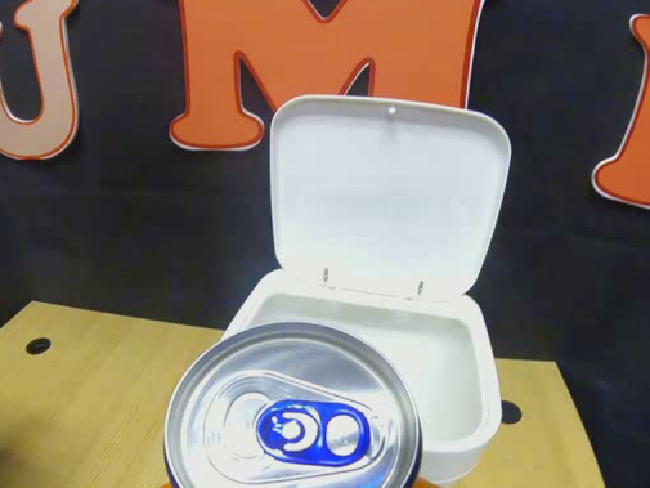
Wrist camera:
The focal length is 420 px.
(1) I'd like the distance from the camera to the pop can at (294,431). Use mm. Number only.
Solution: 100
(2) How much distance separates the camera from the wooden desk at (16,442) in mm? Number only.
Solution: 398
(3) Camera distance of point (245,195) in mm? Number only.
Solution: 507
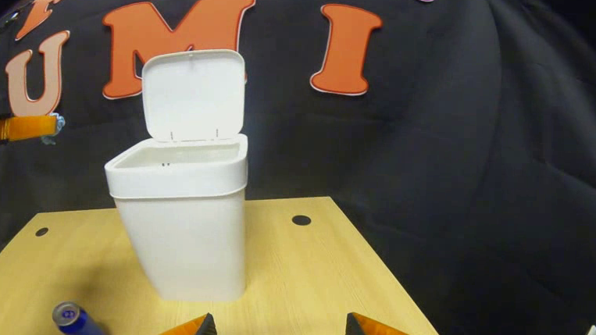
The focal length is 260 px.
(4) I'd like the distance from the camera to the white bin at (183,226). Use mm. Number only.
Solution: 284
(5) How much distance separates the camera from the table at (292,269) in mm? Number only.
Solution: 455
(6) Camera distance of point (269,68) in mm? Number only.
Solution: 523
